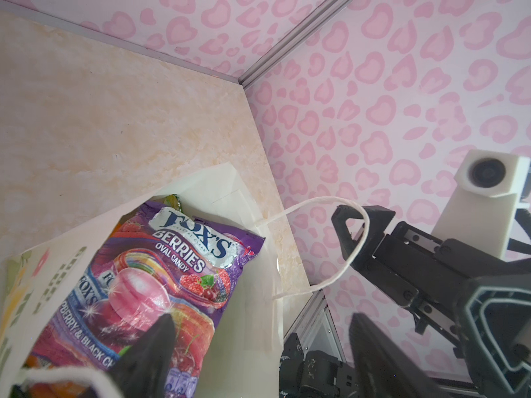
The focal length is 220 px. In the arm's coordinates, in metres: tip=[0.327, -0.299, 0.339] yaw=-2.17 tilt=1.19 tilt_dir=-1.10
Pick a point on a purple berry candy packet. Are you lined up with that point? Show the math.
Purple berry candy packet: pixel (164, 275)
Going straight down, the gripper lands at: (65, 324)
Gap right in the picture ≈ 0.008 m
Gap up in the picture ≈ 0.032 m
Picture right, in the arm's axes = (cos(yaw), sin(yaw)) = (cos(-2.17), sin(-2.17)) = (-0.564, -0.826)
Picture up, in the arm's axes = (-sin(yaw), cos(yaw)) = (0.826, -0.564)
Move = gap right * picture right + gap up * picture up = 0.008 * (-0.564, -0.826) + 0.032 * (0.826, -0.564) = (0.022, -0.025) m
New position = tip + move = (0.327, -0.299) + (0.022, -0.025) = (0.349, -0.324) m
Length of the move = sqrt(0.022^2 + (-0.025)^2) = 0.033 m
Lined up (within 0.02 m)? 0.033 >= 0.02, so no
